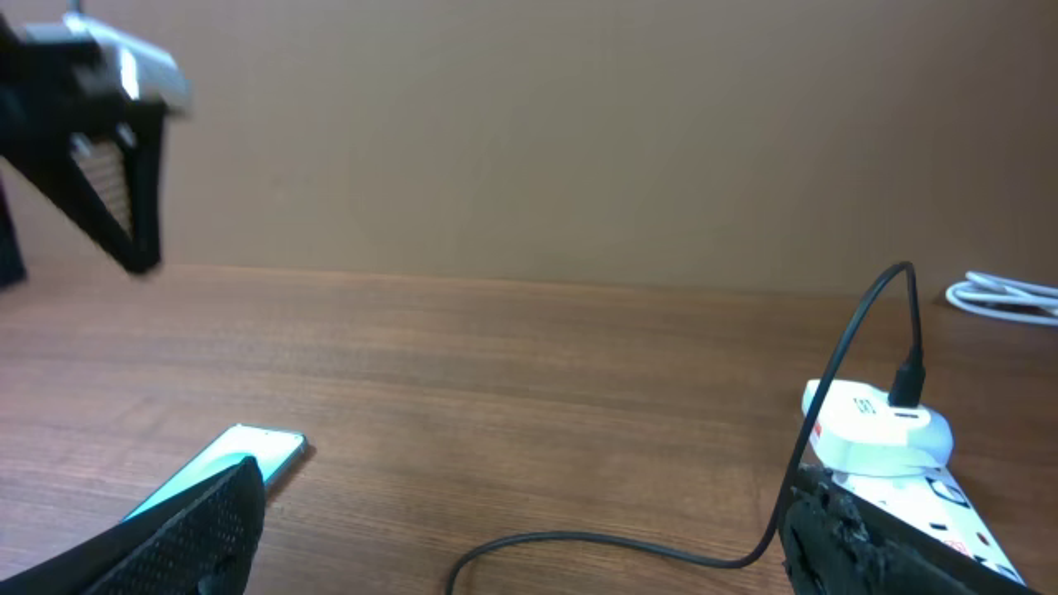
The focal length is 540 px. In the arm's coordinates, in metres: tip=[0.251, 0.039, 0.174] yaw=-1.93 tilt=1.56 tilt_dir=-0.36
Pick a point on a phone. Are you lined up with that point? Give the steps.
Phone: at (273, 445)
Spot straight below the gripper: below the image
Offset right in the image ≈ -0.185 m
Offset up in the image ≈ 0.228 m
Image right, in the arm's axes = (cos(yaw), sin(yaw)) = (cos(-1.93), sin(-1.93)) = (-0.352, -0.936)
Image up, in the arm's axes = (-sin(yaw), cos(yaw)) = (0.936, -0.352)
Move = offset right × image right + offset up × image up = -0.185 × (-0.352, -0.936) + 0.228 × (0.936, -0.352) = (0.279, 0.093) m
Target = tip + move = (0.251, 0.039) + (0.279, 0.093) = (0.530, 0.132) m
Distance to move = √(0.279² + 0.093²) = 0.294 m
Lined up (within 0.02 m)? 0.294 ≥ 0.02, so no
